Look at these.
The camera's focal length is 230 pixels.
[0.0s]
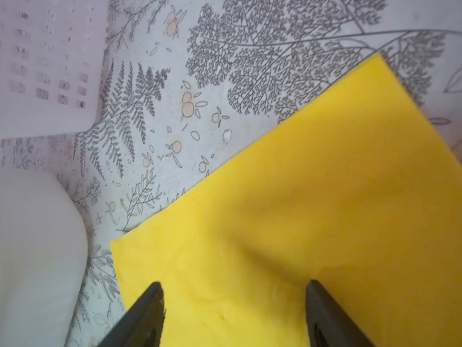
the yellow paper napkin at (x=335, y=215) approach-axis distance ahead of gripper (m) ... 0.01
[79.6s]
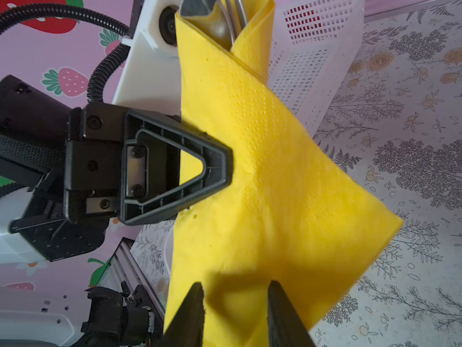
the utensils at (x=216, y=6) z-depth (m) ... 0.11
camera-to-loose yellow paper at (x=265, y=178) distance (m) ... 0.09
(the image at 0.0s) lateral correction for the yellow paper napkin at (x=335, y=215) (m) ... 0.04 to the right
